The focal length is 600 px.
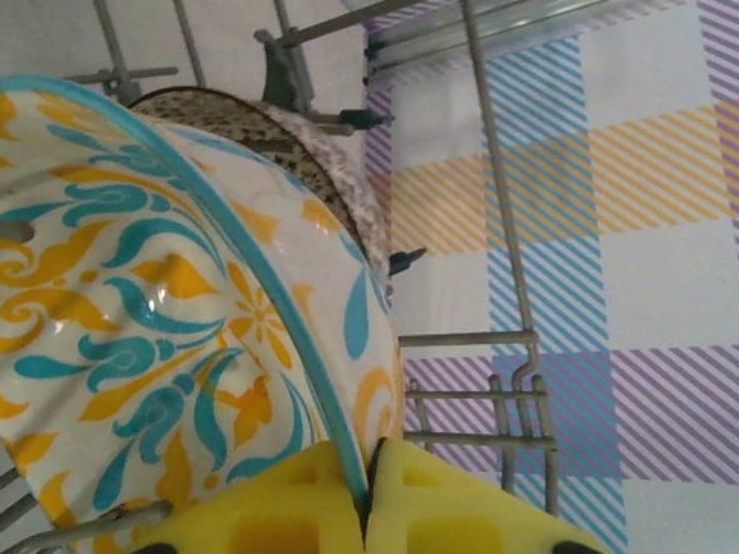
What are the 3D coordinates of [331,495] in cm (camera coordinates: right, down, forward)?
(-0.5, 2.7, 7.5)

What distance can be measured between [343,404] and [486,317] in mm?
424

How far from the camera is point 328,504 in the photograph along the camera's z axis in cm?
7.2

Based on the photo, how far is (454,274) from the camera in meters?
0.510

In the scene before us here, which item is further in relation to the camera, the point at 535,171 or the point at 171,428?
the point at 535,171

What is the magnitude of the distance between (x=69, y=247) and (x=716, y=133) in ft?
1.462

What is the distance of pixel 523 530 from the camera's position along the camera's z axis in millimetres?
69

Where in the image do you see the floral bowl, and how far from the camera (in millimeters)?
(133, 285), 149 millimeters

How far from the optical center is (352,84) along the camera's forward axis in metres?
0.490

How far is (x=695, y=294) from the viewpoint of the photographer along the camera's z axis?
420 millimetres

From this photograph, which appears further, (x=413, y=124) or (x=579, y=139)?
(x=413, y=124)

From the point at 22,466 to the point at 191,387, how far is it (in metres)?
0.044

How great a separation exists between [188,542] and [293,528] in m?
0.012

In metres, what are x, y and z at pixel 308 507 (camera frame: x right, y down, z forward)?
(-0.007, 0.027, 0.072)

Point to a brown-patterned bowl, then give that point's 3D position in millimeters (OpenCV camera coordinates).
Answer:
(331, 177), at (-10, -27, 160)

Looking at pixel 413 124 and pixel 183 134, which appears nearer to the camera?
pixel 183 134

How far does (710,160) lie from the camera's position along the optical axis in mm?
431

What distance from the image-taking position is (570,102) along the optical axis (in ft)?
1.609

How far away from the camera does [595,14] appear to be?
48.7cm
